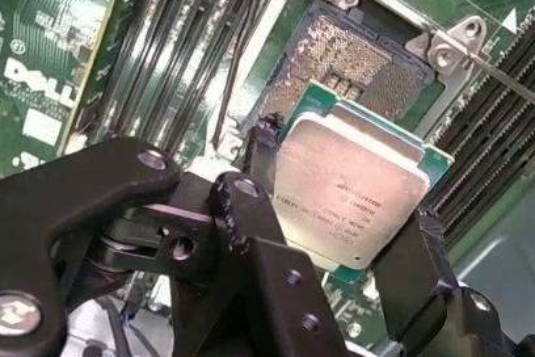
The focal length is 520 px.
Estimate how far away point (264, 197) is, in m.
0.115
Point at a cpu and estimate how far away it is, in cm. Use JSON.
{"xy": [352, 185], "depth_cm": 14.4}
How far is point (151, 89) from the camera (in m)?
0.193
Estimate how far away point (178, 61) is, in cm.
18.7
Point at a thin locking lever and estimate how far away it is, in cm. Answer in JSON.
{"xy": [529, 89], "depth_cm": 18.7}
